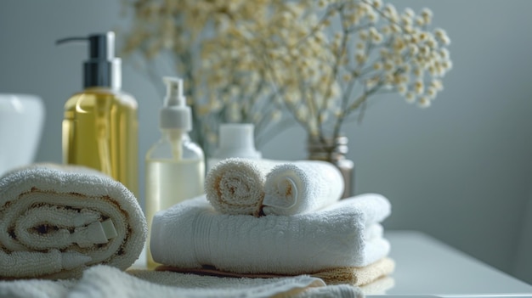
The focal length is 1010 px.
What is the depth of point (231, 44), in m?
1.342
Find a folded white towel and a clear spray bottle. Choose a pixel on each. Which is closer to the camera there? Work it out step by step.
Folded white towel: at (269, 238), depth ~ 92.3 cm
Clear spray bottle: at (172, 158), depth ~ 106.7 cm
Depths: 92.3 < 106.7
Answer: folded white towel
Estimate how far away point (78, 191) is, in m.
0.901
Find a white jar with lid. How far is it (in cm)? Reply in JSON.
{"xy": [234, 143], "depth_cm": 110.2}
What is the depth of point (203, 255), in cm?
94.5
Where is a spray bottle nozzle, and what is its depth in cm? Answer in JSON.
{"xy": [175, 106], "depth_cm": 108.0}
